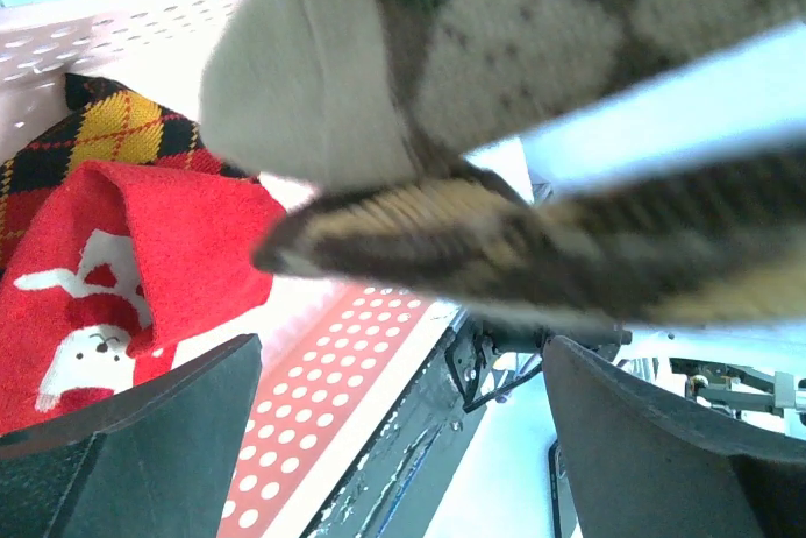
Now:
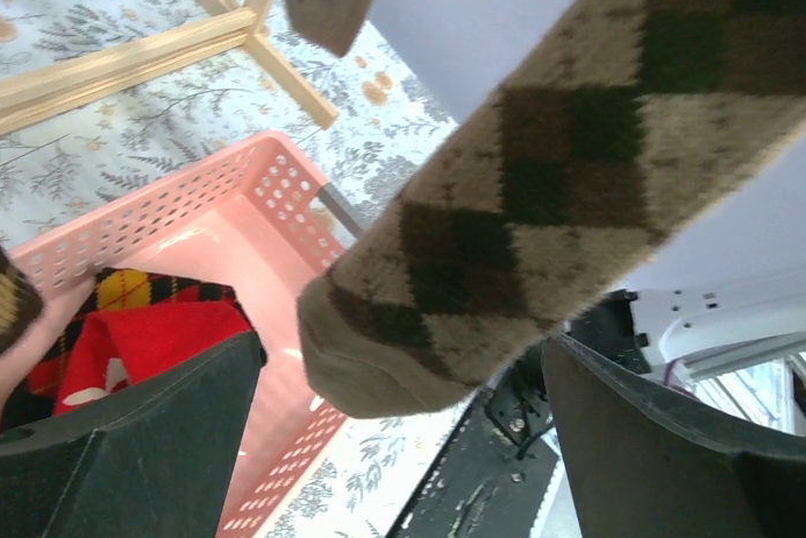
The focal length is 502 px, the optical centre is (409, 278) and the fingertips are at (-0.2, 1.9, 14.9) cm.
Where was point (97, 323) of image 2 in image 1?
[96, 177]
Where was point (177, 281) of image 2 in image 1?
[196, 131]
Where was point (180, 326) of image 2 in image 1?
[215, 214]
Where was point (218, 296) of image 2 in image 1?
[247, 174]
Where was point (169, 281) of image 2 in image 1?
[188, 128]
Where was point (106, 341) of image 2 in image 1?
[100, 207]
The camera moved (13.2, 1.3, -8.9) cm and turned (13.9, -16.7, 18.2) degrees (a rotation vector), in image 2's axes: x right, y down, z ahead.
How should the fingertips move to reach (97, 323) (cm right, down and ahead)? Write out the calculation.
In image 1: (96, 177)
Lens distortion: small
Corrected for the turn = (96, 177) rotated by (-13.9, 16.7, -18.2) degrees = (275, 372)
Parallax in x = 275 - 97 = 178 px
Pixels from centre = 275 - 409 = -134 px
Depth = (focal length * move right - pixels from centre * move ahead) / parallax = (502 * 13.2 - (-134) * (-8.9)) / 178 = (6626.4 - 1192.6) / 178 = 5433.8 / 178 = 30.5 cm
Right of the camera ≈ -19.2 cm
Down from the camera ≈ 2.7 cm
Offset = (right, down, depth) - fingertips = (-19.2, 2.7, 30.5) - (-0.2, 1.9, 14.9) = (-19.0, 0.8, 15.6) cm
Would the fingertips close on that exact spot? no
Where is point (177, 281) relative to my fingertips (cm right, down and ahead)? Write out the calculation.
In image 1: (196, 131)
Lens distortion: small
Corrected for the turn = (196, 131) rotated by (-13.9, 16.7, -18.2) degrees = (343, 306)
Parallax in x = 343 - 177 = 166 px
Pixels from centre = 343 - 409 = -66 px
Depth = (focal length * move right - pixels from centre * move ahead) / parallax = (502 * 13.2 - (-66) * (-8.9)) / 166 = (6626.4 - 587.4) / 166 = 6039 / 166 = 36.4 cm
Right of the camera ≈ -17.0 cm
Down from the camera ≈ 0.2 cm
Offset = (right, down, depth) - fingertips = (-17.0, 0.2, 36.4) - (-0.2, 1.9, 14.9) = (-16.8, -1.7, 21.5) cm
Would the fingertips close on that exact spot? no
